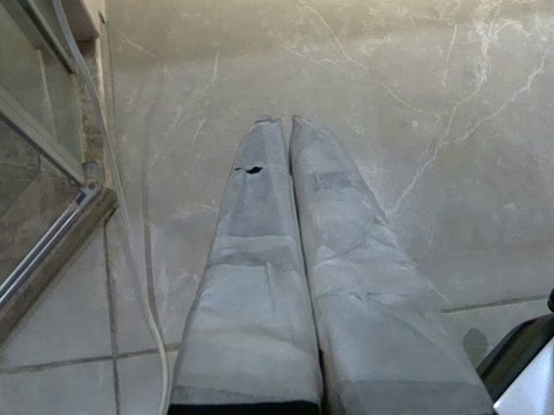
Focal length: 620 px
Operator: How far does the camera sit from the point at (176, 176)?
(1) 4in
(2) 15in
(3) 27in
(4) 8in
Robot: 3
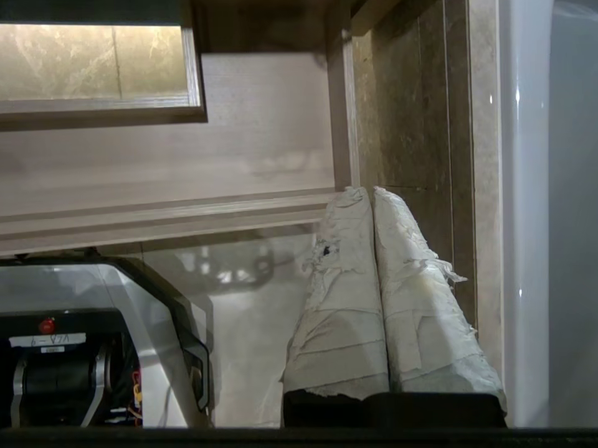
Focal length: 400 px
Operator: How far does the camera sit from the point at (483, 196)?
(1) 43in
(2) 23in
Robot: 2
